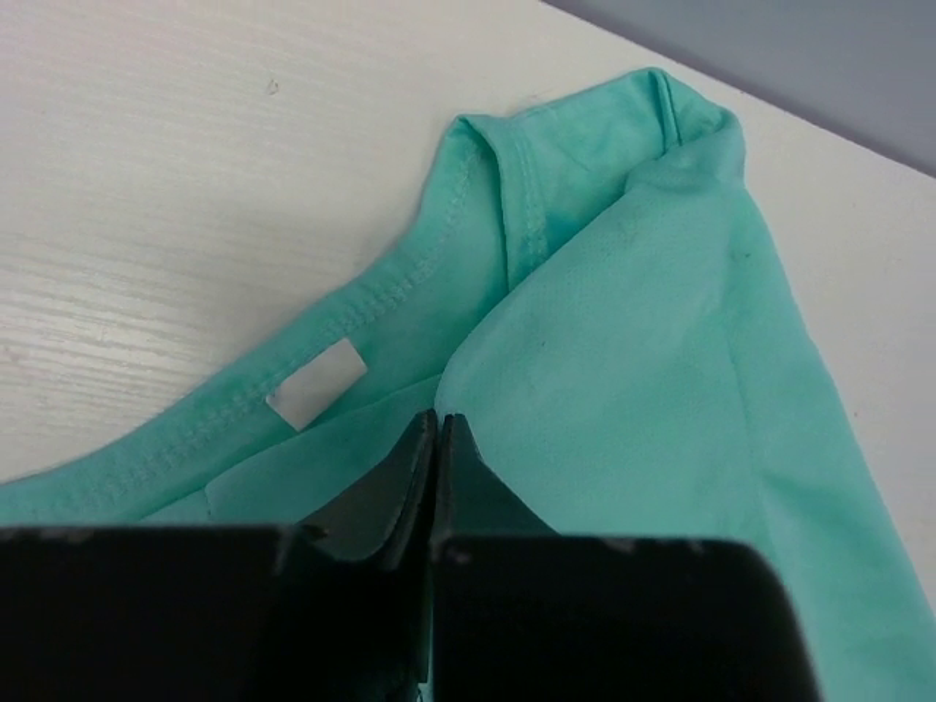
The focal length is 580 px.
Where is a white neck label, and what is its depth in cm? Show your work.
Pixel: (319, 383)
Edges: (281, 415), (355, 351)
Size in the image = sqrt((355 - 281)**2 + (415 - 351)**2) = 98 px
Actual size ~ 2.7 cm
Depth = focal length * actual size / size in the image = 580 * 2.7 / 98 = 16.0 cm
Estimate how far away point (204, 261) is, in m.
0.151
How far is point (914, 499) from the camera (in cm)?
25.8
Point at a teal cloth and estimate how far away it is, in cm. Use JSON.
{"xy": [629, 335], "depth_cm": 18.3}
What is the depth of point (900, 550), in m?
0.229
